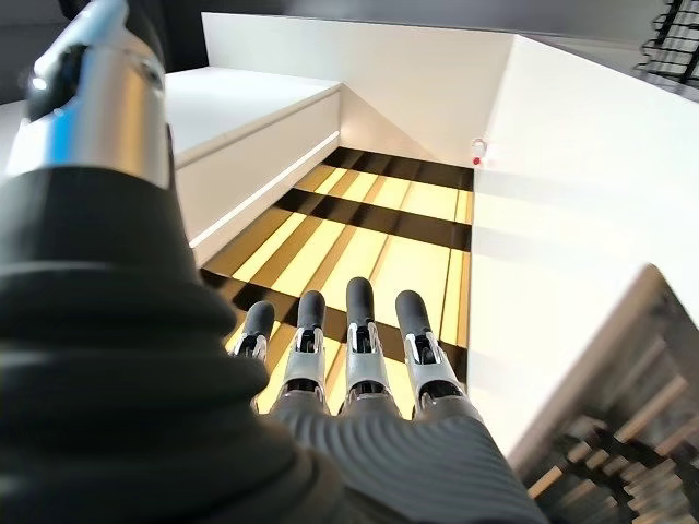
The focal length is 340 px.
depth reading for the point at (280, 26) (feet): 5.4
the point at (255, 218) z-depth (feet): 4.1
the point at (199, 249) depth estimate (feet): 3.2
